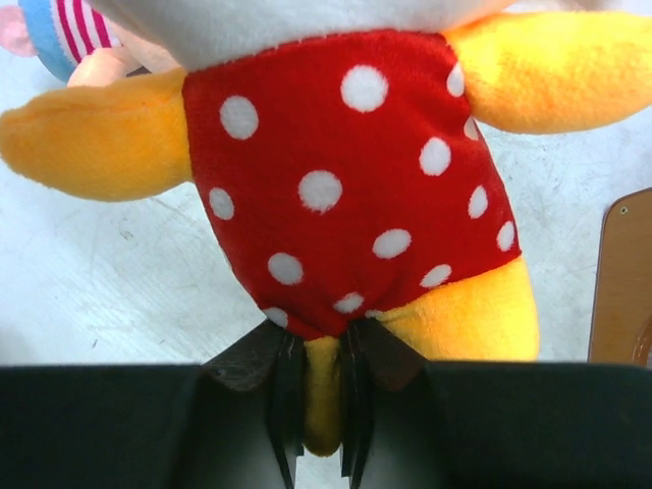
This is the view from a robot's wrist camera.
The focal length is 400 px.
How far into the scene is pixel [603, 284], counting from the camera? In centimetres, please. 30.1 cm
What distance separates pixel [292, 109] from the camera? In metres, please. 0.079 m
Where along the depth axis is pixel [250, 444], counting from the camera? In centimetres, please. 5.6 cm
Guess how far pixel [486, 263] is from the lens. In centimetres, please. 10.2 cm
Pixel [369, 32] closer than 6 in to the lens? yes
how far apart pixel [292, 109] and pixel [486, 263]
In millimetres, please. 62 mm
